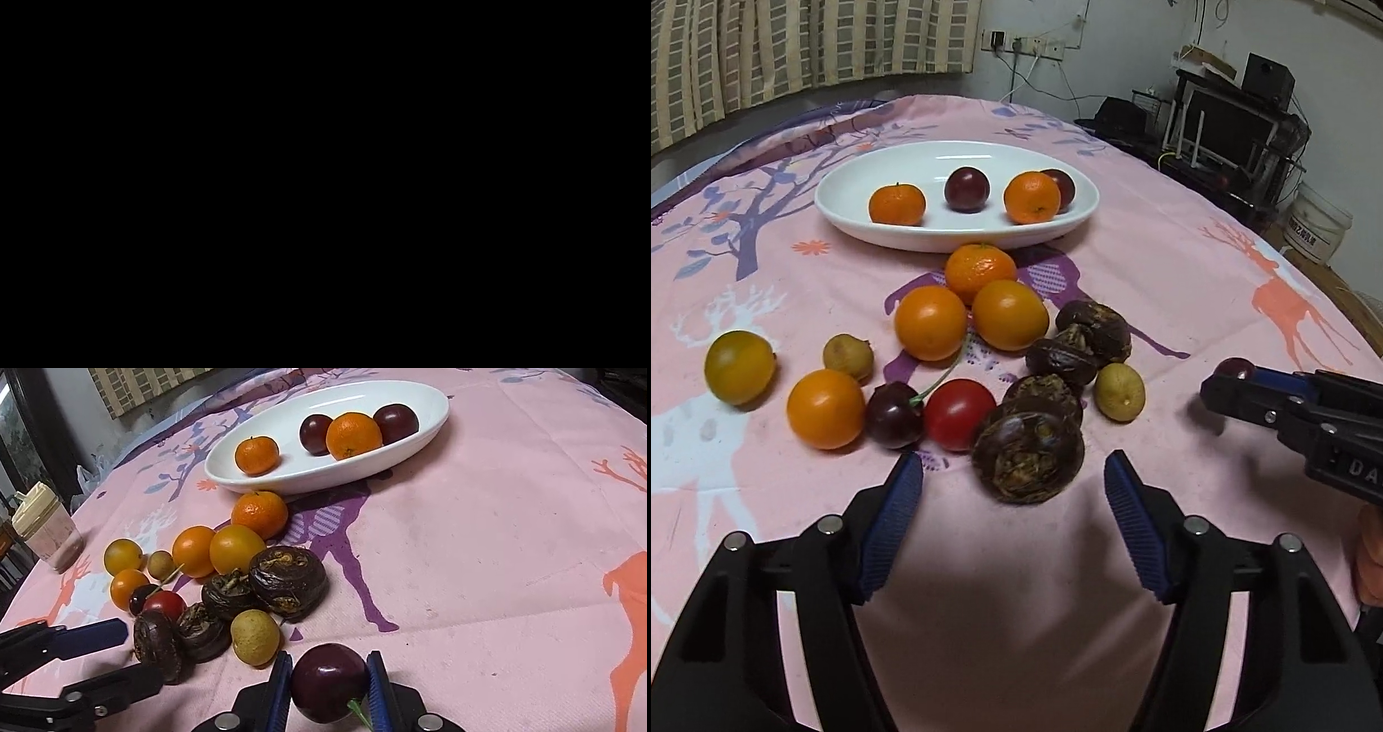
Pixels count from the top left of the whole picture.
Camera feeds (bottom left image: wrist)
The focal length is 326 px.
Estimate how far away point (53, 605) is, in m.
0.293
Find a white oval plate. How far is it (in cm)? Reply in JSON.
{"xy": [307, 483], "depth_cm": 23.0}
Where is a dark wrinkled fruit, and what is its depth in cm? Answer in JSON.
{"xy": [158, 645], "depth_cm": 15.3}
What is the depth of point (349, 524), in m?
0.220
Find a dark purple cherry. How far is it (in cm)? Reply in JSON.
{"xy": [323, 677], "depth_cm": 10.8}
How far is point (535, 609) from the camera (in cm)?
13.2
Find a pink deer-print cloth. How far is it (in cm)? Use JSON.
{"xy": [512, 536], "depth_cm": 16.7}
